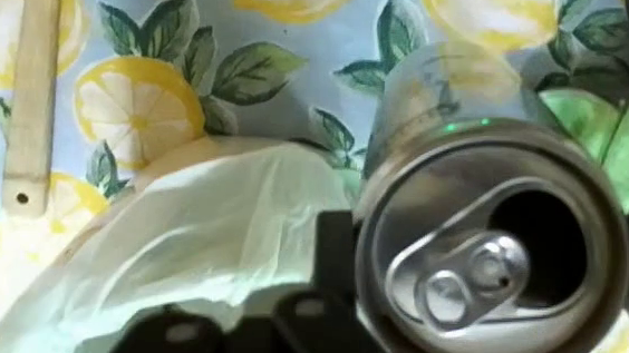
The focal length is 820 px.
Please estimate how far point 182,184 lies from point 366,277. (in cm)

approx 14.2cm

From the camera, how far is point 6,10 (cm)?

Point 6,10 sits about 48.3cm away.

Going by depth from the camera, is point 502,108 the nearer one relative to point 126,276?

Yes.

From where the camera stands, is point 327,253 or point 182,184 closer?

Point 327,253, it seems.

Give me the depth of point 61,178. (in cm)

The camera is 52.6cm from point 61,178.

